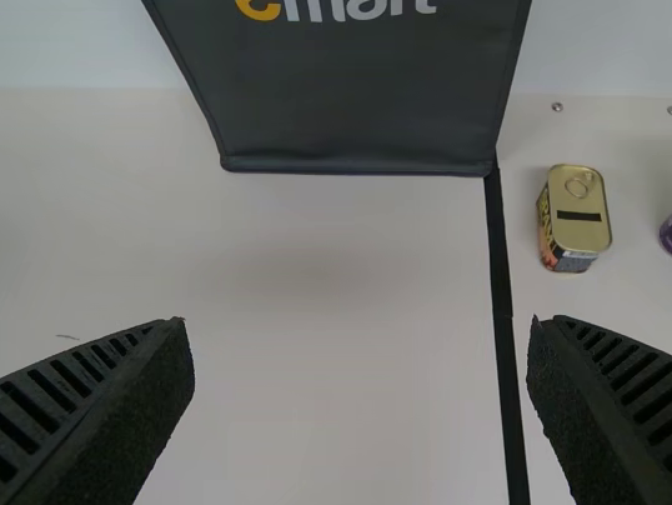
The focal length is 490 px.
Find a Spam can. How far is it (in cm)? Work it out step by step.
Pixel: (571, 205)
Endpoints: (571, 165), (577, 272)
Size in the image = √((577 − 571)² + (272 − 165)²) = 107 px
Physical size ≈ 11.0 cm
Distance = focal length × physical size ÷ size in the image = 490 × 11.0 ÷ 107 = 50.4 cm
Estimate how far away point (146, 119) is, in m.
0.575
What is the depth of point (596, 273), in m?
0.497
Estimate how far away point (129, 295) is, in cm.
47.8
